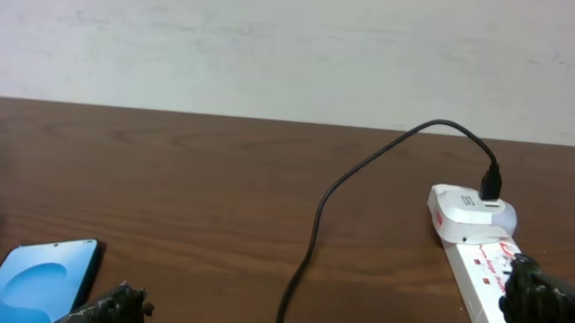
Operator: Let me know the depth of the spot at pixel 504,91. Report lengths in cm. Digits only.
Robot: 54.4
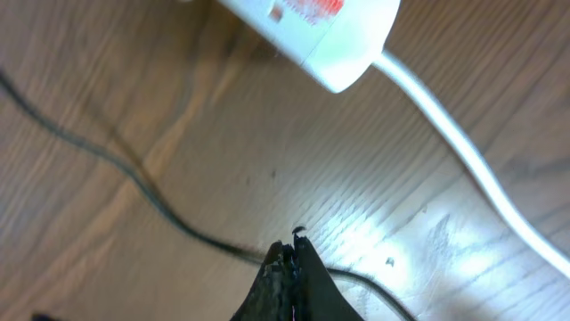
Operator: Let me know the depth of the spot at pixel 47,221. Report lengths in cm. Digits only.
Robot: 24.7
